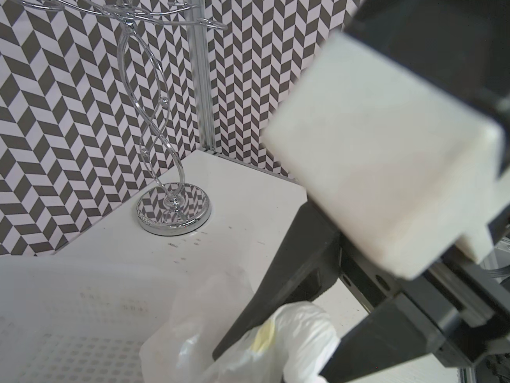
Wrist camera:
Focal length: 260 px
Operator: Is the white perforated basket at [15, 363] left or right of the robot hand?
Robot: Left
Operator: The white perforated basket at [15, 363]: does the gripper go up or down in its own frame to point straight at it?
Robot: Down
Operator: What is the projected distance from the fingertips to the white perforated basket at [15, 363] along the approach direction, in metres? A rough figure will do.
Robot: ~0.17 m
